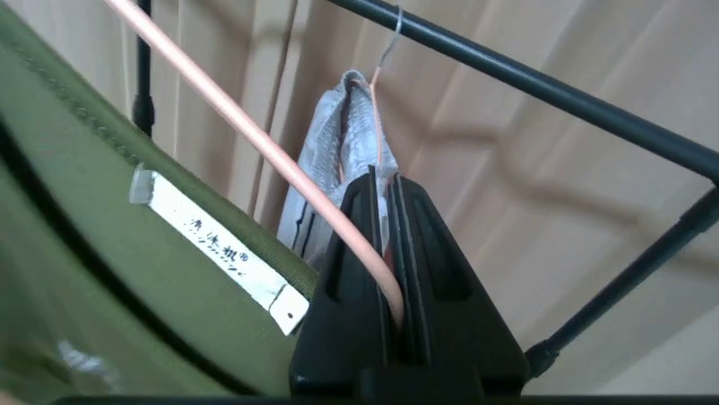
[request] From the camera's viewpoint, is the spot at pixel (111, 90) closer in than the spot at pixel (543, 204)?
[reply] No
[request] Distance of the spot at pixel (508, 231) from the lens? Write numbers in words.
[reply] Sixty-four centimetres
[request] How far is the spot at pixel (549, 36) located from the spot at pixel (240, 34)? Write numbers in words.
[reply] Forty-seven centimetres
[request] So which is further, the spot at pixel (534, 335) or the spot at pixel (549, 36)?
[reply] The spot at pixel (534, 335)
[request] Range to the spot at pixel (240, 34)? Write numbers in words.
[reply] Sixty centimetres
